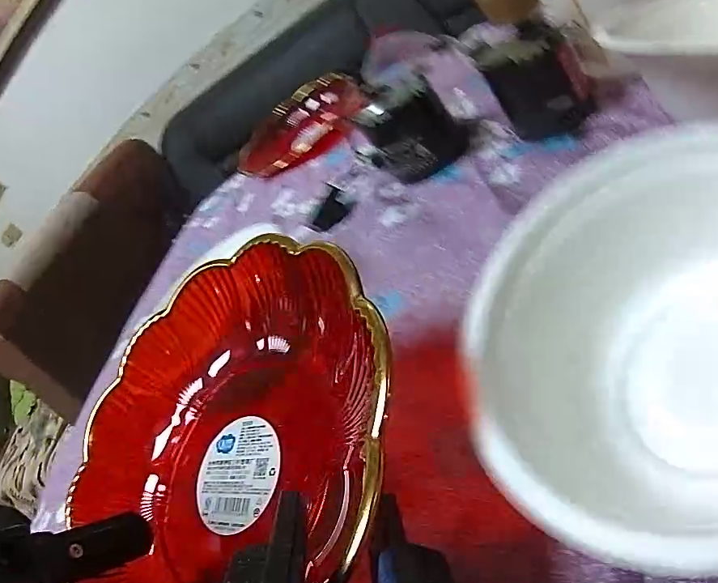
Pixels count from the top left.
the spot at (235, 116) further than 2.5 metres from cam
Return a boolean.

false

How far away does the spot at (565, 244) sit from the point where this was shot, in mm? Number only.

156

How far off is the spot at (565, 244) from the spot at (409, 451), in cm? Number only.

9.3

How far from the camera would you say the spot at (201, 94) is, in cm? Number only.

154.2

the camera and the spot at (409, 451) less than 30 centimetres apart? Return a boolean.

true

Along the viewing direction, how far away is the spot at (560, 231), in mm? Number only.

157

